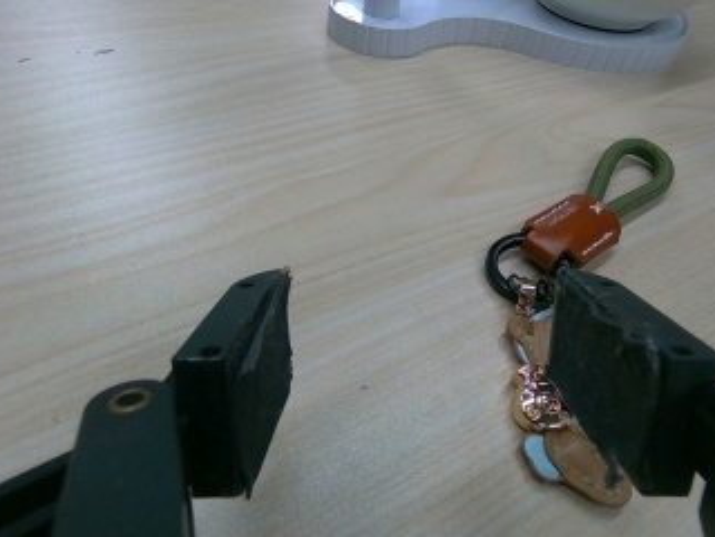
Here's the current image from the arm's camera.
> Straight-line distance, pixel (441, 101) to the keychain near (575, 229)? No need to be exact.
105 millimetres.
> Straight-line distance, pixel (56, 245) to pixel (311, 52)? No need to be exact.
162 millimetres.
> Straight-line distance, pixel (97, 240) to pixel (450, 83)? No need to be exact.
181 millimetres.
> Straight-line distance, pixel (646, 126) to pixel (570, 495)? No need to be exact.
203 millimetres.
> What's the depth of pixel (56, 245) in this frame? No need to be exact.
156 millimetres.
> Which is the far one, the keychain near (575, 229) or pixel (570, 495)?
The keychain near (575, 229).
